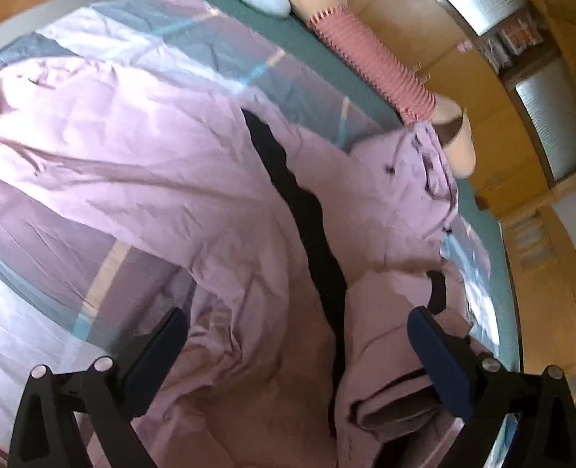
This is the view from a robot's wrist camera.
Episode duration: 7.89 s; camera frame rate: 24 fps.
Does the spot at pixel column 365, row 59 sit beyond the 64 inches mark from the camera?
no
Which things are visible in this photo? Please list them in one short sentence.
The photo shows a pinkish garment, a striped patterned cover, a red-and-white striped item, wooden furniture and two black gripper fingers.
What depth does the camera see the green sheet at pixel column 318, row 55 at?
about 26.7 inches
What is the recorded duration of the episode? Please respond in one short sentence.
The recorded duration of the episode is 7.89 s.
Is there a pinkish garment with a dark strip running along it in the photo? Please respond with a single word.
Yes
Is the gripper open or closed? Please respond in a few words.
The gripper is open.
